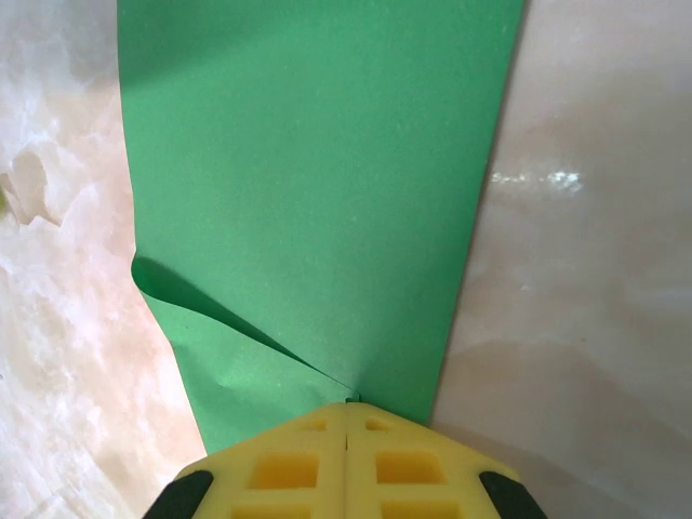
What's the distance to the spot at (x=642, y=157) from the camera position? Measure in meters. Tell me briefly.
Estimated at 0.057m.

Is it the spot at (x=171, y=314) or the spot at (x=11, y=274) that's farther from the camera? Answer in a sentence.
It's the spot at (x=11, y=274).

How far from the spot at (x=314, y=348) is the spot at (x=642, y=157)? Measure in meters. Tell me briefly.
Somewhere around 0.070m.

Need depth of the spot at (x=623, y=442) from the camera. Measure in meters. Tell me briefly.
Close to 0.066m.

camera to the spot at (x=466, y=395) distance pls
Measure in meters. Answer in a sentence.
It's 0.078m away.

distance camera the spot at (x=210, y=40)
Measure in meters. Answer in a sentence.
It's 0.092m away.

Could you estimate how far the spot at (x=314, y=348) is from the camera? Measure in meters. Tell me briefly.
0.096m.

